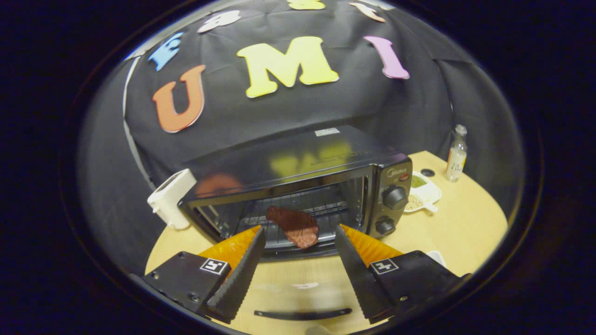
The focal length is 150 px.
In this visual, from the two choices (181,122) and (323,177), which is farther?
(181,122)

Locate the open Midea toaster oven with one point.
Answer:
[298, 186]

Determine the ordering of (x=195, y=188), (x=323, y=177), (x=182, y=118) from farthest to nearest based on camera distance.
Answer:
(x=182, y=118) → (x=195, y=188) → (x=323, y=177)

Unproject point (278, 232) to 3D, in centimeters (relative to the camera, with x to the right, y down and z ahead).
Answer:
(-4.7, 14.0, 26.7)

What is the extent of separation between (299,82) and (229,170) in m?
0.449

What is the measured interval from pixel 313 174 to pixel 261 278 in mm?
252

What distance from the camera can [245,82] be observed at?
43.8cm

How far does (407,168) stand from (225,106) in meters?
0.589

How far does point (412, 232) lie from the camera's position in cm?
22.3

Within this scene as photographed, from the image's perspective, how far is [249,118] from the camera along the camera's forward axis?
49.2 centimetres

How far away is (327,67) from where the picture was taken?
436 mm

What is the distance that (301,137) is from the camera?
31.0cm

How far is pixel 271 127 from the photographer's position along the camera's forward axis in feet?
1.677

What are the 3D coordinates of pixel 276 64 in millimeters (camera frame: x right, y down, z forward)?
(-98, -461, 421)

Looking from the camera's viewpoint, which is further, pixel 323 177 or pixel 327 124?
pixel 327 124

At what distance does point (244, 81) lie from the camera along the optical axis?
1.428 ft

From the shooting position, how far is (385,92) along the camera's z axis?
468 millimetres

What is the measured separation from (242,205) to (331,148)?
26.8 centimetres
